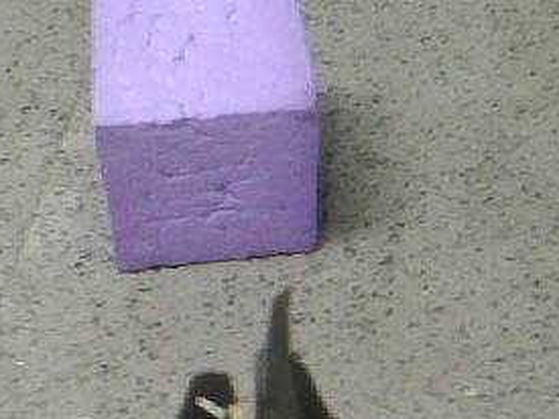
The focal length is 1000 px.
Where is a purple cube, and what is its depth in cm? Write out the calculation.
Position in the image: (206, 82)
Endpoints: (96, 128), (318, 114)
Apparent span = sqrt((318 - 96)**2 + (128 - 114)**2) = 222 px
Real span ~ 5.6 cm
Distance from the camera = focal length * real span / apparent span = 1000 * 5.6 / 222 = 25.2 cm
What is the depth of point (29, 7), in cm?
38.2
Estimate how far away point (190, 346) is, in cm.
27.4
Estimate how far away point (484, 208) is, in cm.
30.4
